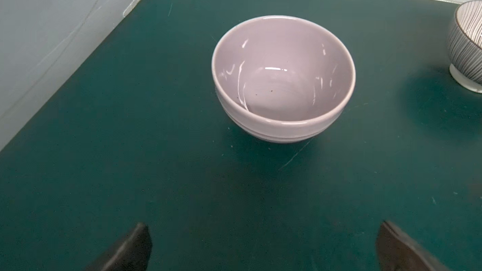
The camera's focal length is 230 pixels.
Move the end effector until it points at the lilac bowl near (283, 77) — how far in each direction, sideways and vertical? right: 2.3 centimeters / up: 0.8 centimeters
With 12 centimeters more along my pointing direction, would I still be short of the lilac bowl? Reply YES or NO. YES
